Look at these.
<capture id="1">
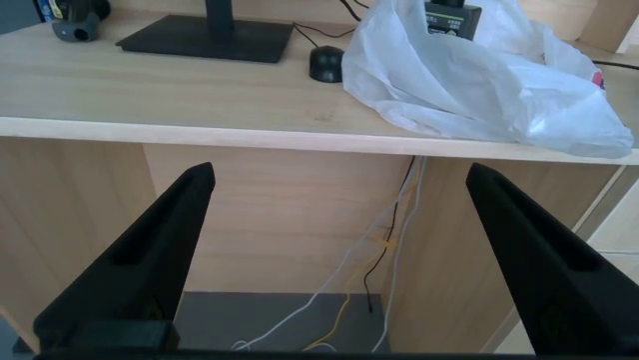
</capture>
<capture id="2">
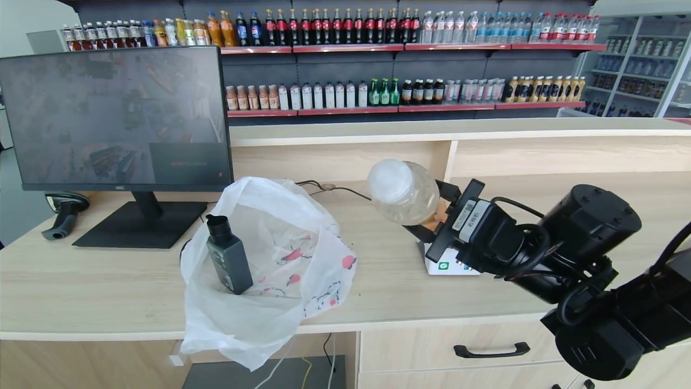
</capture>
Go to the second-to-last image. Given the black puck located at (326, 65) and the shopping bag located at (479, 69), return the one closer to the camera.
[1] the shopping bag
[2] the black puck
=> 1
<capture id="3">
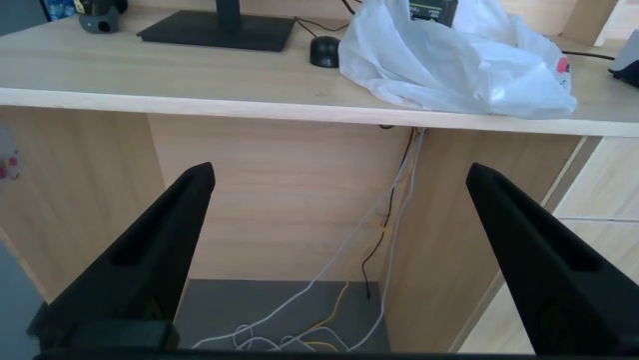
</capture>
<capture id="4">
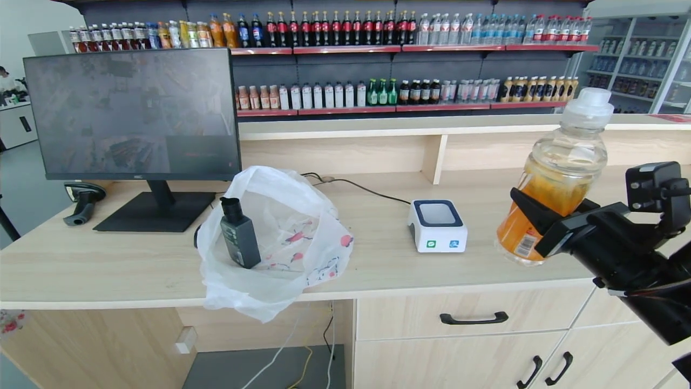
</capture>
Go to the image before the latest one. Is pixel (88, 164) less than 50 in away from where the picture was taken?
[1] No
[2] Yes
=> 2
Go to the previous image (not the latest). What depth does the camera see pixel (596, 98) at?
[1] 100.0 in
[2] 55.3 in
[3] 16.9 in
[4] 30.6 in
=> 3
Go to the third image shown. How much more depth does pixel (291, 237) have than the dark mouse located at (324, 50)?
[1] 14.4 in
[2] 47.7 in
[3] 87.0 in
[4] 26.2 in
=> 4
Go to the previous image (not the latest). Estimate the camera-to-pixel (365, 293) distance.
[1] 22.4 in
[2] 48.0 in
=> 2
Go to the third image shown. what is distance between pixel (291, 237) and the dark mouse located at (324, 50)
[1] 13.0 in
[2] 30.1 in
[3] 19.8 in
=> 2
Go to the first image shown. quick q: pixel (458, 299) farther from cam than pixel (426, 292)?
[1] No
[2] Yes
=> 1
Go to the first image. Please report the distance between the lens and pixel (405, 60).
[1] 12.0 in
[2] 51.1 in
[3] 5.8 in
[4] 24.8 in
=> 1
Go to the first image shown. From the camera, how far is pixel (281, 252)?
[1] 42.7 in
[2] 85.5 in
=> 1
